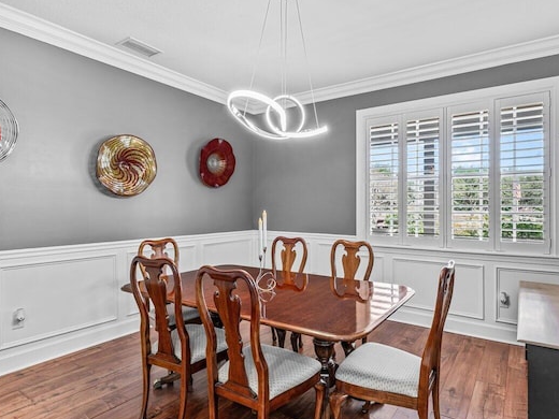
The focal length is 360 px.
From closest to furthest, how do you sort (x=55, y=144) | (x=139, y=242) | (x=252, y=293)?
(x=252, y=293) < (x=55, y=144) < (x=139, y=242)

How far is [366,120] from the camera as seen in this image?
415cm

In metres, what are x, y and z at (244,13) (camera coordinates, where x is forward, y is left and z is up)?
(2.71, 0.26, 1.48)

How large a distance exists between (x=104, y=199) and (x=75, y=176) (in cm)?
32

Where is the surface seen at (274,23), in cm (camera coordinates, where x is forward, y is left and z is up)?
(283, 4, 148)

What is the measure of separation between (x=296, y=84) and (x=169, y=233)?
7.46 feet

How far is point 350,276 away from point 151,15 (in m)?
2.60

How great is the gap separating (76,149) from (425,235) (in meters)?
3.50

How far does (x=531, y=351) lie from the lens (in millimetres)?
1725

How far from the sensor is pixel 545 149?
3107 millimetres

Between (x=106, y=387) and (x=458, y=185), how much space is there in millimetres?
3511

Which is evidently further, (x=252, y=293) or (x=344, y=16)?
(x=344, y=16)

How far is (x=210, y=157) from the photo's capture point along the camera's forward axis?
4441mm

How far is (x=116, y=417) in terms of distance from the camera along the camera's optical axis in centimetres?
223

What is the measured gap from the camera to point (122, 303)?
3.59 meters

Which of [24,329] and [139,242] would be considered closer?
[24,329]

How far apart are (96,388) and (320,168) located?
322 centimetres

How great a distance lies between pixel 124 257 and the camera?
11.7 ft

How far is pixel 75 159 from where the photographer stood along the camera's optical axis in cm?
328

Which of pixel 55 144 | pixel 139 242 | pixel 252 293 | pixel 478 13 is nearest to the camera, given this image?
pixel 252 293

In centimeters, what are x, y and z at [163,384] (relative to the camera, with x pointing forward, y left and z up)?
(257, 81, -123)

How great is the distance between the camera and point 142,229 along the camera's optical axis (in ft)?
12.4

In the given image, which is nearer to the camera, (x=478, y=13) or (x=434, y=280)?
(x=478, y=13)
